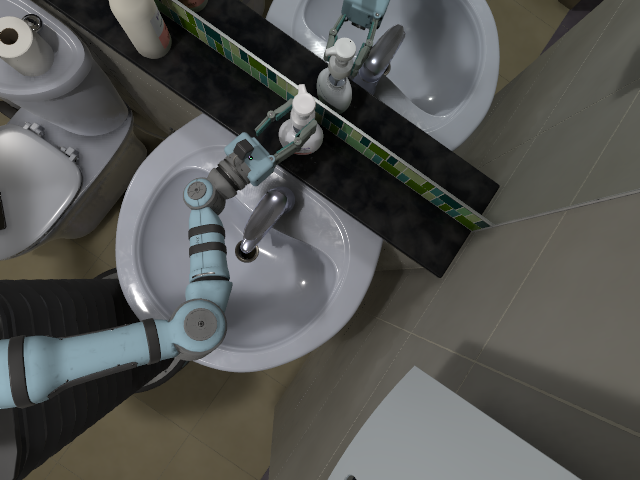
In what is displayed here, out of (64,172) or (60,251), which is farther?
(60,251)

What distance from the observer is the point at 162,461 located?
1764 mm

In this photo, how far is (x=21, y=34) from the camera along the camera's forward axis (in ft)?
3.228

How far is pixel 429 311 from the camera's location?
0.867 m

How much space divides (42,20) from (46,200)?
0.583 metres

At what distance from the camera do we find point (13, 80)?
1066mm

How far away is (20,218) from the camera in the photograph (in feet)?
4.507

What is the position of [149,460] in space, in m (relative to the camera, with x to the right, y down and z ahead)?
(-0.752, 0.972, 1.759)

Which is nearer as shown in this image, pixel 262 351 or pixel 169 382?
pixel 262 351

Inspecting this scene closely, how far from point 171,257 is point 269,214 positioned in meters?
0.327

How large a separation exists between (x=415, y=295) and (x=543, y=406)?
602mm

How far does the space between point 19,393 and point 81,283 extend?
0.617 meters

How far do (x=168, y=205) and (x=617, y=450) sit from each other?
0.981 m

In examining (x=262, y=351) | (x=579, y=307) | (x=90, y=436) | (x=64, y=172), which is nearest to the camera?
(x=579, y=307)

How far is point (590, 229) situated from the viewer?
537 millimetres

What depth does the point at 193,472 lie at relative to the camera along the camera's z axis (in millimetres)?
1770

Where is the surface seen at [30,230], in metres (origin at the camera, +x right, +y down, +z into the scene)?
(-0.996, -0.033, 1.373)

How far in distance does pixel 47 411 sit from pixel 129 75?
0.975 meters

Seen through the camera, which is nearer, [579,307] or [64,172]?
[579,307]

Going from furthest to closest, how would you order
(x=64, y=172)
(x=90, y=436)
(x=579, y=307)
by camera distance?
(x=90, y=436) → (x=64, y=172) → (x=579, y=307)

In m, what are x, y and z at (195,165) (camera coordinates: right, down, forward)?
(-0.311, -0.186, 0.997)

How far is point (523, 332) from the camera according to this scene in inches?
20.76

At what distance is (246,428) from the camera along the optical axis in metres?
1.807
